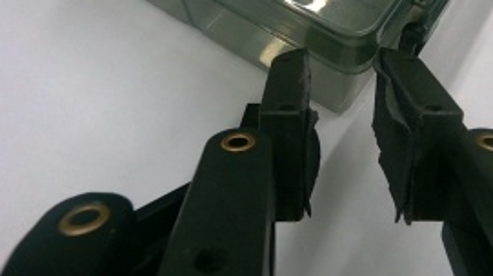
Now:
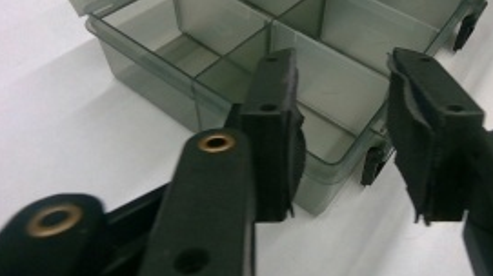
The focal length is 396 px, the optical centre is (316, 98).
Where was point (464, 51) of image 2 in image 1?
out of view
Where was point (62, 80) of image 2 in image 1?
out of view
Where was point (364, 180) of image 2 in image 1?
hidden
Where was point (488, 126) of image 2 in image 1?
out of view
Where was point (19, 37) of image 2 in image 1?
out of view
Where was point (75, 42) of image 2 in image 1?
out of view
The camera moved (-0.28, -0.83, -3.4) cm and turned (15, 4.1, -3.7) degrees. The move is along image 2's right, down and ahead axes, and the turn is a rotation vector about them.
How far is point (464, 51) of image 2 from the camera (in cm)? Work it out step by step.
Match in image 1: out of view, so can't triangulate
Depth: about 25.0 cm
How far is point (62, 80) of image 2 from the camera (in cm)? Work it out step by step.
Match in image 1: out of view, so can't triangulate
Depth: about 19.3 cm
